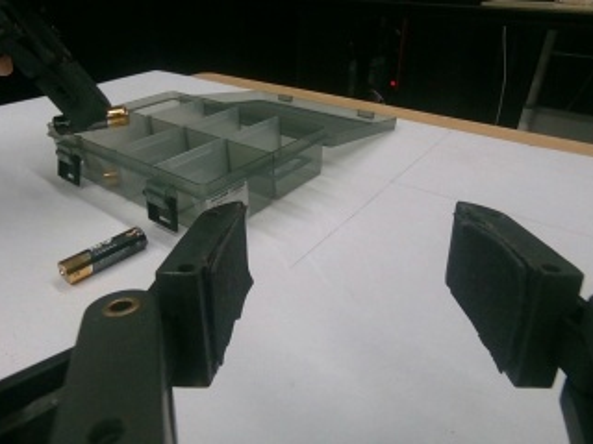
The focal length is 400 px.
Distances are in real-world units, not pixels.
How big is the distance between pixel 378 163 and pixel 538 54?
142.1 centimetres

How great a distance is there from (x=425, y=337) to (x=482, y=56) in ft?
5.443

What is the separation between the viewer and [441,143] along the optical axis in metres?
0.397

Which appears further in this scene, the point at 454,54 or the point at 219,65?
the point at 454,54

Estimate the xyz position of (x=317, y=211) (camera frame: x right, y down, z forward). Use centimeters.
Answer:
(1.6, -0.7, 29.3)

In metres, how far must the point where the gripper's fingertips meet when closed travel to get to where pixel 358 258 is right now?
0.137

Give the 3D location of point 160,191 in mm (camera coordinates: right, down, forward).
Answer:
(-85, -19, 257)

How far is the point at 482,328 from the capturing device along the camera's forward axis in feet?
0.291

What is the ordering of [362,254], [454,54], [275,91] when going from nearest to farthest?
[362,254] < [275,91] < [454,54]

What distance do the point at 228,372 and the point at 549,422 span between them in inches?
5.20

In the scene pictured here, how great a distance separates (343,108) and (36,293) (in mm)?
377

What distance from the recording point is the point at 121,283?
0.229 m

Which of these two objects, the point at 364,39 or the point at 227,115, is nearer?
the point at 227,115

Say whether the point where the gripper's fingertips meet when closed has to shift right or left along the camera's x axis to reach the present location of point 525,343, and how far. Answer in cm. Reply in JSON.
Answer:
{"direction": "right", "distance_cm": 2.9}

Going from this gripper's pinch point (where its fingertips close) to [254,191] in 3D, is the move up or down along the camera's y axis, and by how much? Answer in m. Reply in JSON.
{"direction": "up", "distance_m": 0.028}

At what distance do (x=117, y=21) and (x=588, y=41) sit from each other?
157.1cm

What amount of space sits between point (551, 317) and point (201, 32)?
1344mm

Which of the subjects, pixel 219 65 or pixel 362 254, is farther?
pixel 219 65

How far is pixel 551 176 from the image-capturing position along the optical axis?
33.3 centimetres

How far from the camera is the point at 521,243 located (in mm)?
80

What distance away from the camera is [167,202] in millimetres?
258

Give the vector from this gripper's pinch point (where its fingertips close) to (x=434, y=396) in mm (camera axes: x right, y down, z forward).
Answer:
(43, 67, 53)

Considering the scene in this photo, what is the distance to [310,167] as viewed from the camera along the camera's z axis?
0.327 meters

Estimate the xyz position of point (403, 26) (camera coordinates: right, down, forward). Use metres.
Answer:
(0.486, -0.891, 1.806)

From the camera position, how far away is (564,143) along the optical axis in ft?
1.424

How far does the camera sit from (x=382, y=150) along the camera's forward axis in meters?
0.385

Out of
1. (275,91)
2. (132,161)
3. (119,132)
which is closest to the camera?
(132,161)
